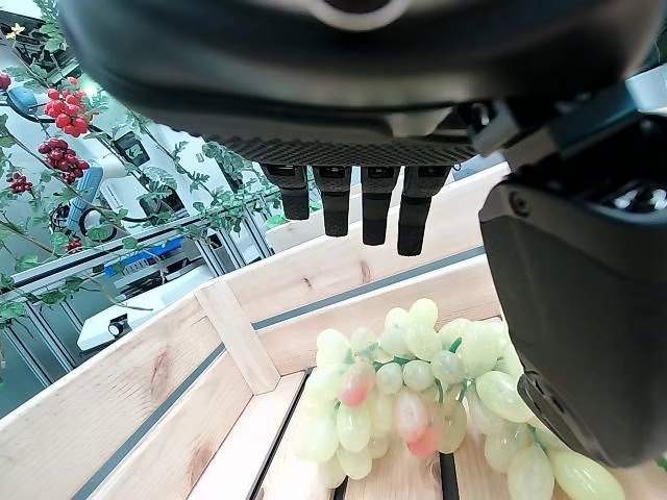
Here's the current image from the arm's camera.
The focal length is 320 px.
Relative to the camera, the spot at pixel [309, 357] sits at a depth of 36.2 cm.
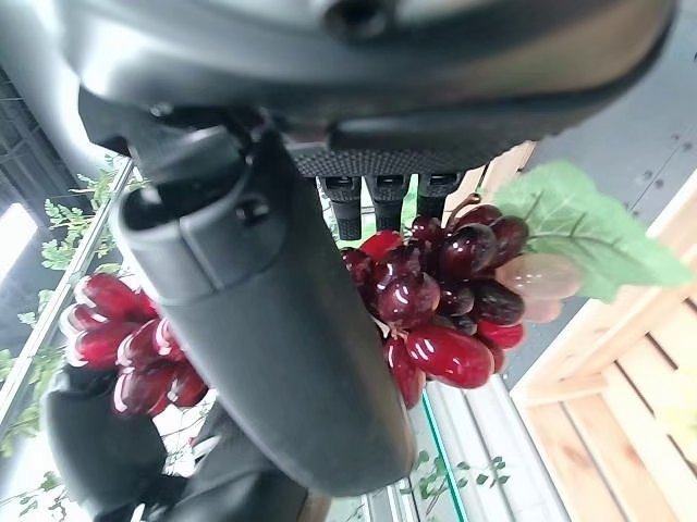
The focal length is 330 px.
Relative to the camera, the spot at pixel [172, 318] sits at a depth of 5.1 cm.
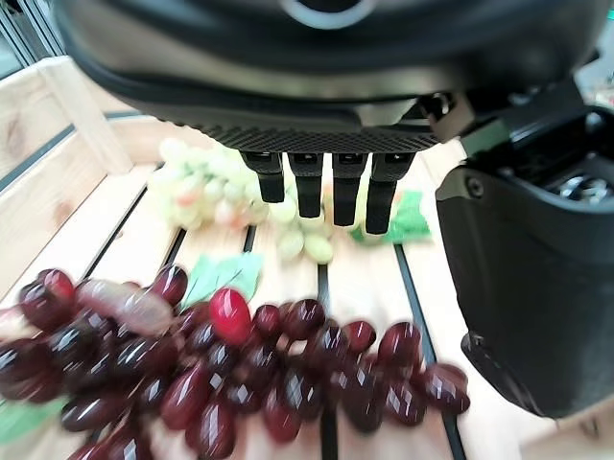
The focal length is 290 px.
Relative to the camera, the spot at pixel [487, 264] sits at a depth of 6.4 cm.
